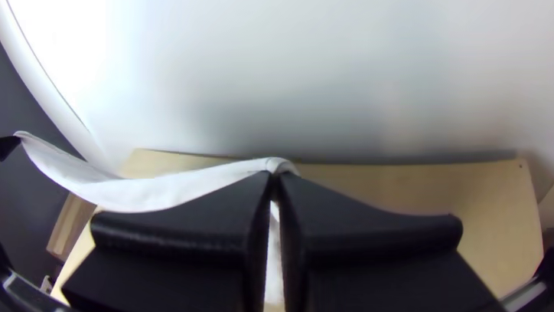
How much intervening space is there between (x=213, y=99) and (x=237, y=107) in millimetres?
58

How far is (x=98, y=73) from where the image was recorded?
2.042ft

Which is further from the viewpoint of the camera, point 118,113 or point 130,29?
point 118,113

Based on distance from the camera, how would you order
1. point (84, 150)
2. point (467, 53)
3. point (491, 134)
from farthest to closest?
point (84, 150)
point (491, 134)
point (467, 53)

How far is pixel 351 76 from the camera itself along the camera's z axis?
0.425m

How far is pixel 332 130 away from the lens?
547 mm

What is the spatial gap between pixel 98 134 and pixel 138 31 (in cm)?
74.5

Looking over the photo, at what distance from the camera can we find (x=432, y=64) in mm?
356

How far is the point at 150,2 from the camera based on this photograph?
1.295 ft

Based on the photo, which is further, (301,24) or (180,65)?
(180,65)

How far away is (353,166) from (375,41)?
0.288 meters

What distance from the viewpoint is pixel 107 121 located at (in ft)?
2.746

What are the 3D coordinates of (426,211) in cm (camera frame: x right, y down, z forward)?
(28.0, 11.6, 43.7)

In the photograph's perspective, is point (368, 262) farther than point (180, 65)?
No

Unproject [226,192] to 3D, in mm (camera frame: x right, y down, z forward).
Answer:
(-14, 11, 74)

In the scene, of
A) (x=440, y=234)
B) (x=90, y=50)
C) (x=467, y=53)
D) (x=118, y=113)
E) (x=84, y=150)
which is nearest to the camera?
(x=440, y=234)

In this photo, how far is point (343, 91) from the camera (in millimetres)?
456

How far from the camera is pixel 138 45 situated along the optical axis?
0.494m

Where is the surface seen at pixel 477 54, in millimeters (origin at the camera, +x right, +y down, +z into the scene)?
(329, -147, 311)

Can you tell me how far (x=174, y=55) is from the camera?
49.3 cm

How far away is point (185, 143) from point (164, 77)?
0.836ft

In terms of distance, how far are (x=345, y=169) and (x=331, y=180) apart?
0.041m

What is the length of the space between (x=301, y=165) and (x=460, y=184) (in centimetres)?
36.3
